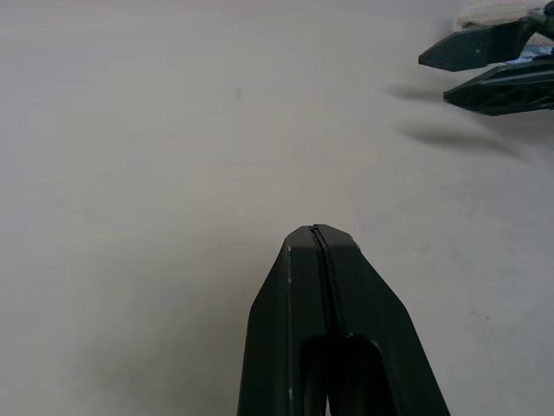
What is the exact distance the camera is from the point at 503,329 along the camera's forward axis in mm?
137

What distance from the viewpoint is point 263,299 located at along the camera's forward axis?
0.223 feet

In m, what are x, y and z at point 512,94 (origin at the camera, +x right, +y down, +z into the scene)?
(0.143, -0.070, 0.207)

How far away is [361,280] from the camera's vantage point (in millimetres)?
67

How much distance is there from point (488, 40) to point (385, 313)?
260 mm

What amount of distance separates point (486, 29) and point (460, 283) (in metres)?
0.192

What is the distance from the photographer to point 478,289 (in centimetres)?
15.0

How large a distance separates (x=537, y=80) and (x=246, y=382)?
0.760ft

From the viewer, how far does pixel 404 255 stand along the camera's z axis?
0.525 feet

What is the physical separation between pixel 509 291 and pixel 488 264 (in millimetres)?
15

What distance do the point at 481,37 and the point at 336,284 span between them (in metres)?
0.260

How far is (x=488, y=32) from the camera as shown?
9.35 inches

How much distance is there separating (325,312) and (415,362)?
17 mm

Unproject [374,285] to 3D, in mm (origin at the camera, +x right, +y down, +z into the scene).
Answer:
(19, 15, 67)

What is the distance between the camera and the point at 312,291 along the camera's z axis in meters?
0.064

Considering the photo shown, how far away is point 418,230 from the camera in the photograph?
0.172 meters

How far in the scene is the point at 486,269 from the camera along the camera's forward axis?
159 mm

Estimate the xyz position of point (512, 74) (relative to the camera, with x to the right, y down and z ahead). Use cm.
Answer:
(13.9, -8.0, 20.0)
